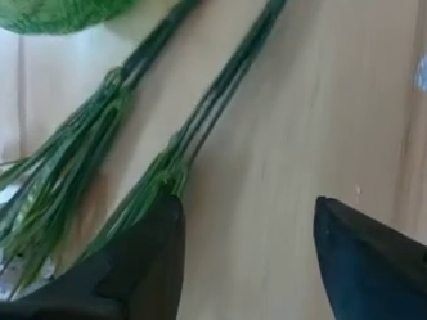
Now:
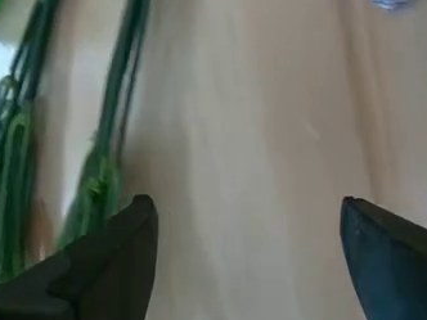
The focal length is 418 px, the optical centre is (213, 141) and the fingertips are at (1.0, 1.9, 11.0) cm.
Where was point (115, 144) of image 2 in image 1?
[192, 148]
